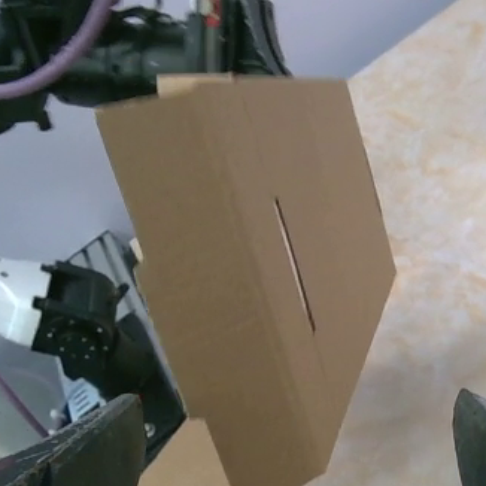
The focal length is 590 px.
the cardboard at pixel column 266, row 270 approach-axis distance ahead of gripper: 4.8 cm
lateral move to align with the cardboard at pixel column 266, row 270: 1.1 cm to the left
